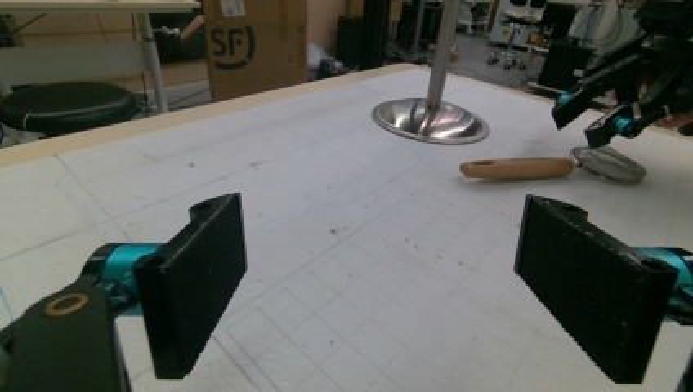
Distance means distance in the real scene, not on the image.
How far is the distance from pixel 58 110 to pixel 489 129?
1.026 meters

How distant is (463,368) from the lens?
0.558 feet

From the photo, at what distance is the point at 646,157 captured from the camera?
0.412m

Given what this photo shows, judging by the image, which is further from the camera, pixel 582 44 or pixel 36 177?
pixel 582 44

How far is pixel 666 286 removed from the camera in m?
0.061

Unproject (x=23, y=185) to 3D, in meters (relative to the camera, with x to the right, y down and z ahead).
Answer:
(-0.250, -0.007, 0.273)

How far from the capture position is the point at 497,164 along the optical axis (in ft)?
1.064

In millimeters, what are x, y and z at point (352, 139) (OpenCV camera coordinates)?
(8, -60, 389)

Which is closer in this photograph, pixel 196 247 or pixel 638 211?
pixel 196 247

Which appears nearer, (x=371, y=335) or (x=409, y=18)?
(x=371, y=335)

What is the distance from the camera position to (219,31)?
168.1cm

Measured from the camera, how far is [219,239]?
8.4cm

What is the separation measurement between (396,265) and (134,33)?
6.644ft

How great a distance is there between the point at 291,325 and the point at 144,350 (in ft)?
0.228

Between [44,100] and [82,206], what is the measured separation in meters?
0.952

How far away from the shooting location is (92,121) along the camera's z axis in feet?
3.022

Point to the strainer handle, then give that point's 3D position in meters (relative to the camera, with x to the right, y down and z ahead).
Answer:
(517, 169), at (0.160, -0.024, 0.328)

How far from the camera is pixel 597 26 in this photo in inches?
110.48
